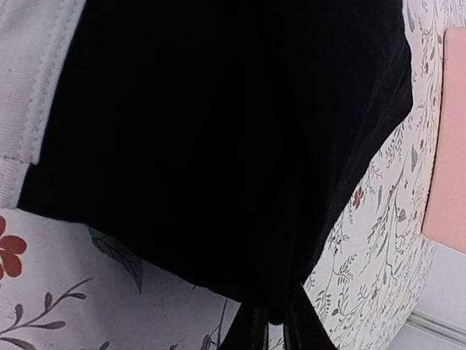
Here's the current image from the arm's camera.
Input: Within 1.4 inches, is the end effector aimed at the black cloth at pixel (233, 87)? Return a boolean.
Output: False
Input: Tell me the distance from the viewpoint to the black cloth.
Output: 3 inches
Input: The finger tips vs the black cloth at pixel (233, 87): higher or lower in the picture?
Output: Lower
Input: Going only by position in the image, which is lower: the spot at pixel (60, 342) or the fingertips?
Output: The spot at pixel (60, 342)
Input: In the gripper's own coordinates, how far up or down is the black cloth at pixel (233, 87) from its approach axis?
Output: Up by 3 inches
